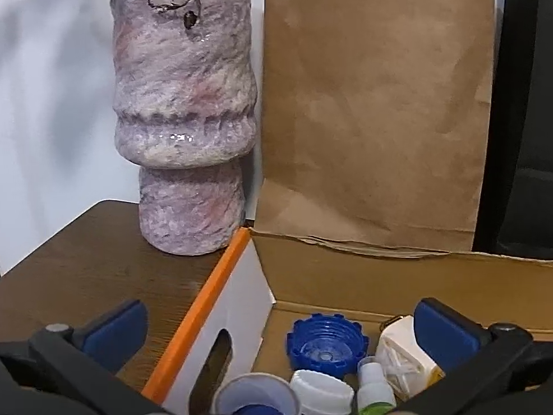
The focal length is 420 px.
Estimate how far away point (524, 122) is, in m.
0.268
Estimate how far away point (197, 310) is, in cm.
21.5
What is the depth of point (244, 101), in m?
0.352
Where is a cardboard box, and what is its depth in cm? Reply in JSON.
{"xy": [270, 281], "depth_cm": 31.7}
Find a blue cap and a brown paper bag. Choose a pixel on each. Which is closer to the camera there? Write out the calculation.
Blue cap: pixel (328, 344), depth ≈ 26.2 cm
Brown paper bag: pixel (378, 81), depth ≈ 33.2 cm
Comparison: 26.2 < 33.2
Closer: blue cap
